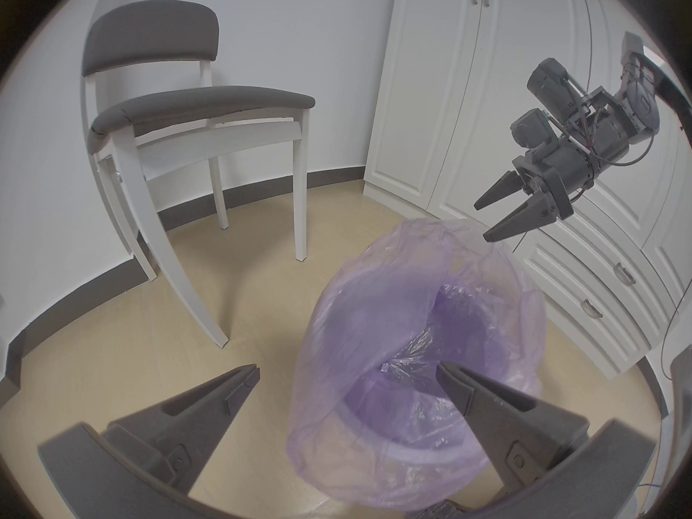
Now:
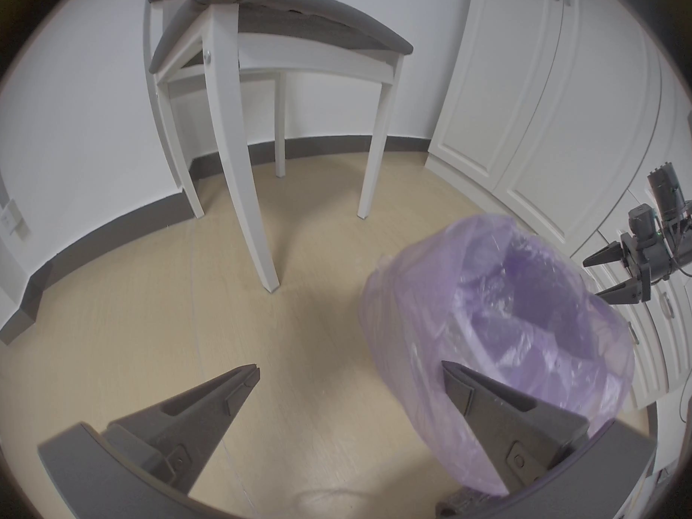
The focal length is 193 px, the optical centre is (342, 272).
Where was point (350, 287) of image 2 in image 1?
[292, 331]
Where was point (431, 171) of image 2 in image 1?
[369, 197]
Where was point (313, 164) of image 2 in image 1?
[255, 210]
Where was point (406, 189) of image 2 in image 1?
[344, 222]
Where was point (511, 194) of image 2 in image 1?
[444, 208]
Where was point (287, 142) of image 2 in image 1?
[225, 193]
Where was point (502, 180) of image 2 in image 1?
[433, 196]
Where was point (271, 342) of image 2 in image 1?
hidden
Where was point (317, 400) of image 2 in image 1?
[274, 439]
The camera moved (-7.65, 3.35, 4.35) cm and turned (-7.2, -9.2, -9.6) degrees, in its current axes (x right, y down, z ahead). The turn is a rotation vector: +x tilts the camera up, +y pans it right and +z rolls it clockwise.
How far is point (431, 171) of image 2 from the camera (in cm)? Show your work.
In image 1: (369, 197)
Lens distortion: too large to triangulate
Estimated depth ≈ 88.0 cm
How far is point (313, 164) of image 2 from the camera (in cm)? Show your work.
In image 1: (255, 210)
Lens distortion: too large to triangulate
Estimated depth ≈ 75.1 cm
